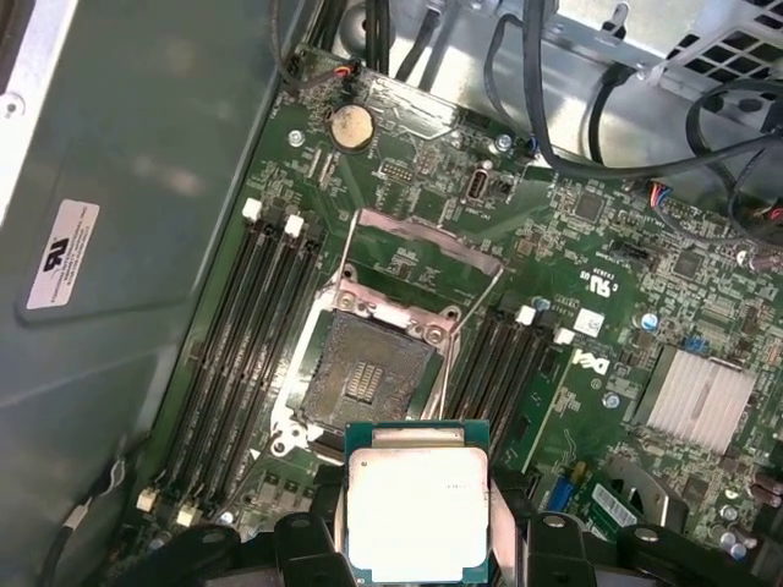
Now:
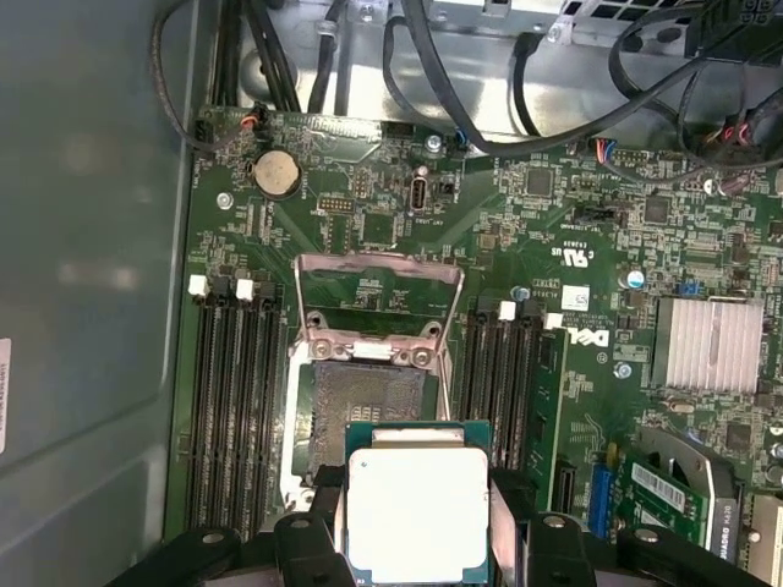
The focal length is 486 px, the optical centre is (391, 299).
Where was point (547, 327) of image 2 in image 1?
[557, 340]
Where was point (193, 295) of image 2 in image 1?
[245, 217]
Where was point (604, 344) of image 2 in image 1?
[602, 372]
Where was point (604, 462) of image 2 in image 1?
[569, 477]
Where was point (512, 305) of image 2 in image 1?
[531, 311]
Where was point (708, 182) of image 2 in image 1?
[742, 253]
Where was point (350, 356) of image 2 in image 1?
[370, 315]
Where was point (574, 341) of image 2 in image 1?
[575, 361]
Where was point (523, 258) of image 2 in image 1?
[552, 272]
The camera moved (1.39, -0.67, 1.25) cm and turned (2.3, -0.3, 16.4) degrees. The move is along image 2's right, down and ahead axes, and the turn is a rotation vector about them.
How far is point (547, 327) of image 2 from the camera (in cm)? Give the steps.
In image 1: (557, 340)
Lens distortion: small
Corrected for the turn = (557, 340) rotated by (-2.3, 0.3, -16.4) degrees = (568, 310)
Disparity in x = 568 - 547 = 21 px
Pixels from centre = 568 - 391 = 177 px
Depth = (focal length * move right - pixels from centre * move ahead) / disparity = (486 * 1.39 - 177 * 1.25) / 21 = (675.54 - 221.25) / 21 = 454.29 / 21 = 21.6 cm
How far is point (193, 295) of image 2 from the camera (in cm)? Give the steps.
In image 1: (245, 217)
Lens distortion: small
Corrected for the turn = (245, 217) rotated by (-2.3, 0.3, -16.4) degrees = (234, 281)
Disparity in x = 234 - 193 = 41 px
Pixels from centre = 234 - 391 = -157 px
Depth = (focal length * move right - pixels from centre * move ahead) / disparity = (486 * 1.39 - (-157) * 1.25) / 41 = (675.54 - (-196.25)) / 41 = 871.79 / 41 = 21.3 cm
